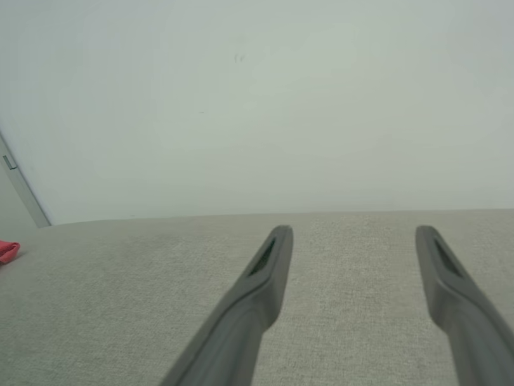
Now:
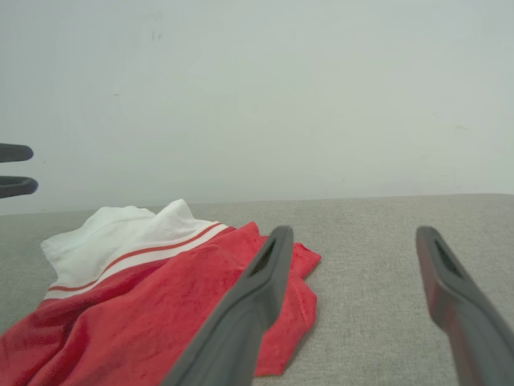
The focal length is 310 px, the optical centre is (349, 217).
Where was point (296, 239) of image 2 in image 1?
[373, 251]
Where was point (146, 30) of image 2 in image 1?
[229, 53]
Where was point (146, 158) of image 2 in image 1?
[224, 170]
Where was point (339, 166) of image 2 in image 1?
[405, 178]
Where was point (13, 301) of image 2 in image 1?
[120, 300]
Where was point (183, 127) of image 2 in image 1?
[258, 142]
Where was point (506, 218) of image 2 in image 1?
out of view
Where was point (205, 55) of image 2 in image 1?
[281, 74]
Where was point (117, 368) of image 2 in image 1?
hidden
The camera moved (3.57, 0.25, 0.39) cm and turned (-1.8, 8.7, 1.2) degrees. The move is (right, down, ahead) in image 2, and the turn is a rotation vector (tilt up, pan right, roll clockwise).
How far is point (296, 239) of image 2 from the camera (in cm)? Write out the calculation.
Same point in image 1: (373, 251)
Lens distortion: small
Corrected for the turn = (373, 251) rotated by (1.8, -8.7, -1.2) degrees = (326, 241)
Disparity in x = 326 - 296 = 30 px
Pixels from centre = 326 - 349 = -23 px
Depth = (focal length * move right - pixels from centre * move ahead) / disparity = (310 * 3.57 - (-23) * 0.39) / 30 = (1106.7 - (-8.97)) / 30 = 1115.67 / 30 = 37.2 cm
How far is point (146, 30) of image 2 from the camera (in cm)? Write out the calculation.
Same point in image 1: (229, 53)
Lens distortion: too large to triangulate
Depth by eye: about 51.6 cm
